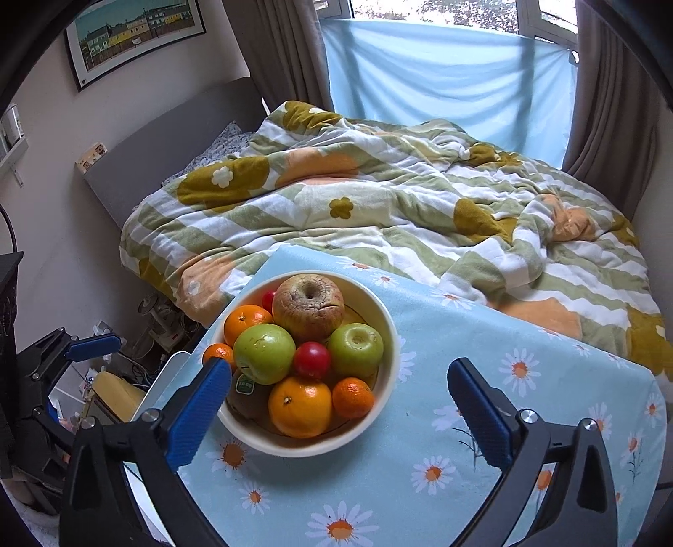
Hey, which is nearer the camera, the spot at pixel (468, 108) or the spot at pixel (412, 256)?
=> the spot at pixel (412, 256)
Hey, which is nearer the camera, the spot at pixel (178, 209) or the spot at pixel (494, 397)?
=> the spot at pixel (494, 397)
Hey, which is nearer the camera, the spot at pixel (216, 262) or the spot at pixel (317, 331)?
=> the spot at pixel (317, 331)
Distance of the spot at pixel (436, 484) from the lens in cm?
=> 16.9 centimetres
